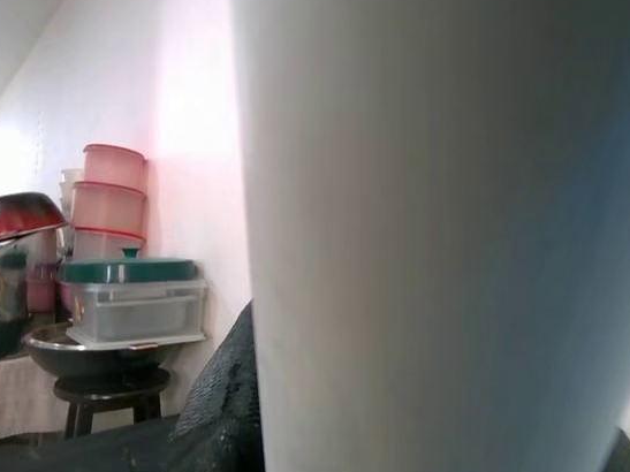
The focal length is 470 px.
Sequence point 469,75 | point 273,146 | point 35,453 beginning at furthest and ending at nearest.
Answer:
point 35,453 → point 273,146 → point 469,75

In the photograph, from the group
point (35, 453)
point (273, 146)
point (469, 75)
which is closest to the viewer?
point (469, 75)

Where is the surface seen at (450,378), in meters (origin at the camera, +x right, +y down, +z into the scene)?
(0.022, 0.023, 0.073)

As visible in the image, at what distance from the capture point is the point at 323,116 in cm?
8.8

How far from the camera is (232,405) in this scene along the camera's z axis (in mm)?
81

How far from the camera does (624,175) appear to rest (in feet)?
0.287

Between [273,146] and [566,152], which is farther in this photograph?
[273,146]

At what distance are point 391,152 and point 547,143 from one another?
0.080 feet

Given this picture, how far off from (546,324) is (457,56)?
45 millimetres

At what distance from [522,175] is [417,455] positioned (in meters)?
0.047

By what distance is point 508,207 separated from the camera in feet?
0.234

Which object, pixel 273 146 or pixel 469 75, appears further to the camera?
pixel 273 146

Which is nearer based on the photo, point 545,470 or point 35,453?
point 545,470

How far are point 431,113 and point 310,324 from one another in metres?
0.039

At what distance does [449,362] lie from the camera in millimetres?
73

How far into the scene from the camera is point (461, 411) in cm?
7.4

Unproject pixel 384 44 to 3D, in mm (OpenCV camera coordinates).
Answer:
(11, -31, 76)

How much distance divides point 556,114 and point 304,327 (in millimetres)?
53

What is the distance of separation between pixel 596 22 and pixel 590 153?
0.021 metres

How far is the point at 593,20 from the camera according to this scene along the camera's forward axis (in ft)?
0.237

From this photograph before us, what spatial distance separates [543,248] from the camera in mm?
74

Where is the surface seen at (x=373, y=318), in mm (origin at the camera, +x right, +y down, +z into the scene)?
(9, 13, 74)

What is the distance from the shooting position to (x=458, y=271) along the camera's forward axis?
0.236 feet
